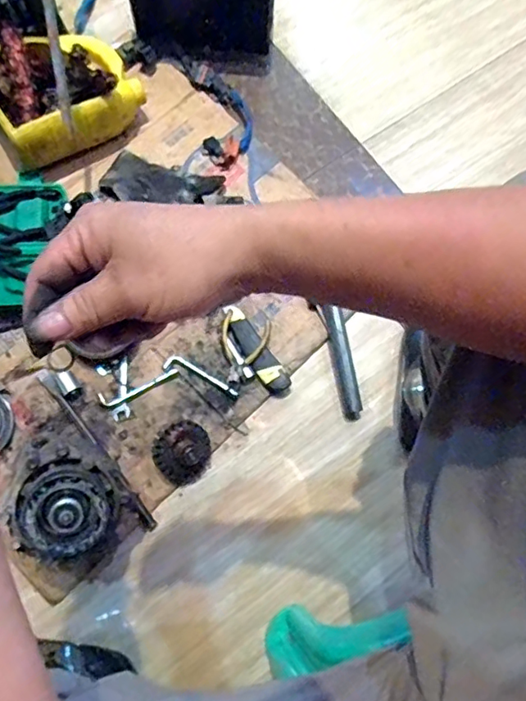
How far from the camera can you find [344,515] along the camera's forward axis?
774 mm

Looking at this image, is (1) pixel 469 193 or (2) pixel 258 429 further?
(2) pixel 258 429

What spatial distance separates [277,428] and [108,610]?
33.5 centimetres

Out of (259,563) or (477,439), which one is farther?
(259,563)

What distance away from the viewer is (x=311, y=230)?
0.912 feet

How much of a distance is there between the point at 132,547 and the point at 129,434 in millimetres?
155

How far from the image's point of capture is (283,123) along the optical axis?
0.939 m

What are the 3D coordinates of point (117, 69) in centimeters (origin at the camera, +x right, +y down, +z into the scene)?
(-23.5, -45.4, 87.9)

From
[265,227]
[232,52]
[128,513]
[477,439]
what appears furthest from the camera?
[232,52]

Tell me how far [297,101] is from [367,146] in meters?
0.145

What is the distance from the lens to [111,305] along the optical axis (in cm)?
27.7

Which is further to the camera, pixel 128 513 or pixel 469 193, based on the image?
pixel 128 513

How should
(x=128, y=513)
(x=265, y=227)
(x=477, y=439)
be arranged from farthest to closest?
(x=128, y=513)
(x=477, y=439)
(x=265, y=227)

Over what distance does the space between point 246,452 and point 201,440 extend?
77mm

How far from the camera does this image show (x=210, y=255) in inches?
10.67

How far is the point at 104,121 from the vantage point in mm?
837

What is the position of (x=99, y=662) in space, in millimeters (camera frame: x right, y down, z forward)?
(-202, 385, 671)

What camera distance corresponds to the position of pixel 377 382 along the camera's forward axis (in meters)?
0.834

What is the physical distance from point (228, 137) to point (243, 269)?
0.703 m

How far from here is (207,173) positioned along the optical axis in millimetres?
890

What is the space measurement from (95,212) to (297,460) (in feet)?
1.903

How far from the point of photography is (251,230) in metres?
0.273

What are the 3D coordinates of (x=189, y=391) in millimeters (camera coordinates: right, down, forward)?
(-108, 61, 803)
